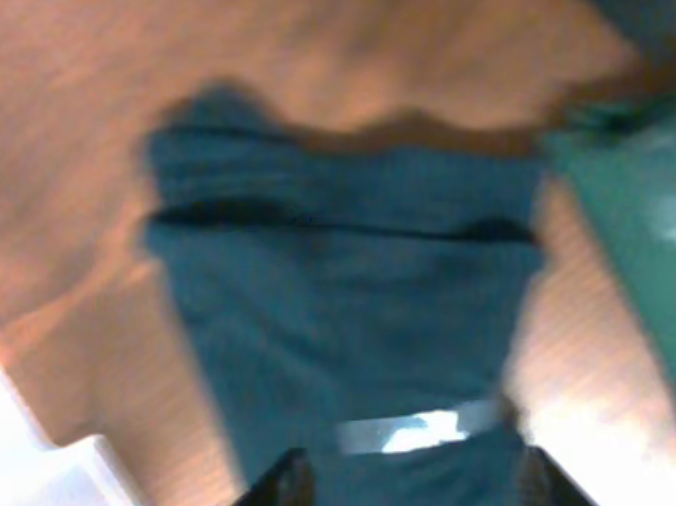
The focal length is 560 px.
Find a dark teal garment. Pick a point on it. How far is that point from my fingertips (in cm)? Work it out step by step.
Where the fingertips would meet: at (414, 491), depth ≈ 9.5 cm
Dark teal garment: at (353, 308), depth ≈ 22.7 cm
Ahead = object depth − fingertip depth = 22.7 − 9.5 = 13.2 cm
Right of the fingertips ≈ -2.5 cm
Down from the fingertips ≈ -2.7 cm
Total distance = √(ahead² + right² + down²) = √(13.2² + (-2.5)² + (-2.7)²) = 13.7 cm
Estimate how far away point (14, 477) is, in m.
0.257
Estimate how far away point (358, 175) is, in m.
0.221
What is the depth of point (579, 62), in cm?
20.7
